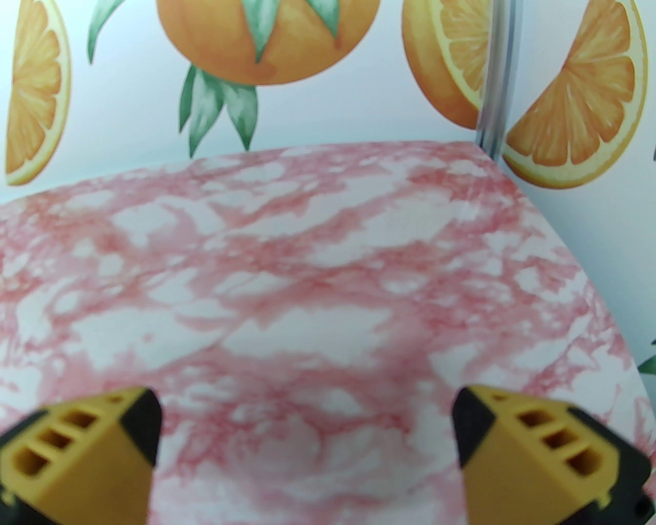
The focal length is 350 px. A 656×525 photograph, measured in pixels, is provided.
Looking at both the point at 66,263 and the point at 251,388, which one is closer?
the point at 251,388

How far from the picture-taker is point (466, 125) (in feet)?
1.426

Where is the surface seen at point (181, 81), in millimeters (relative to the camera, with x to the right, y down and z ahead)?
(-159, -206, 369)

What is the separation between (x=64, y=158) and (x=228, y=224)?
0.337m

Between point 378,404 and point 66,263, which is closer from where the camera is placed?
point 378,404

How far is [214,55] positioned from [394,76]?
226mm

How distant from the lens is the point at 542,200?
35.0 centimetres

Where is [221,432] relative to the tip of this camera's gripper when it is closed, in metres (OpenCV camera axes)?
(-0.052, 0.058, 0.080)

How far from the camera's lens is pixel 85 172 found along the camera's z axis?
0.426 meters

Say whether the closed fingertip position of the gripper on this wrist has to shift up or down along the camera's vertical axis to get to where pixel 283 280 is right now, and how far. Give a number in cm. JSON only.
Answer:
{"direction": "up", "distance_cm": 2.4}

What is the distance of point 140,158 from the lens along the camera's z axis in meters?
0.429

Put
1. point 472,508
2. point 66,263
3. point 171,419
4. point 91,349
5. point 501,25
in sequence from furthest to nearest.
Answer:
point 501,25, point 66,263, point 91,349, point 171,419, point 472,508

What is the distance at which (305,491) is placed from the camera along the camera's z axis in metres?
0.144

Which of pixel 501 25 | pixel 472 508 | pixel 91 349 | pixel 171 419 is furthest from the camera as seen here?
pixel 501 25

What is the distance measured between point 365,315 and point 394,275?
4.5 cm

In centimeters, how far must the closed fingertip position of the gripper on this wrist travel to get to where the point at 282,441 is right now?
9.9

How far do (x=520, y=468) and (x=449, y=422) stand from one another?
0.431 feet

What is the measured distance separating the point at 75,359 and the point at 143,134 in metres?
0.320

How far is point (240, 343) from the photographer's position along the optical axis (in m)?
0.217

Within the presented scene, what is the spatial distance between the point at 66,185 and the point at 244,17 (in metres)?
0.344

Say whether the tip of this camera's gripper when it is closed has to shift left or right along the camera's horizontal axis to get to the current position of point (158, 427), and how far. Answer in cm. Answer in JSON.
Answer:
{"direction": "left", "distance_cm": 5.0}

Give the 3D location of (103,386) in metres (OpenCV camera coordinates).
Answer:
(-0.141, 0.096, 0.188)

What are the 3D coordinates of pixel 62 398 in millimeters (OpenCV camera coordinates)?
(-177, 109, 176)

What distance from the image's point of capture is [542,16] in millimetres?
254

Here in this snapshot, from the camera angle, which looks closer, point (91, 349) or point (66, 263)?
point (91, 349)

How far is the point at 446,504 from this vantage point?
0.129 m

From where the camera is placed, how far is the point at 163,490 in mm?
139
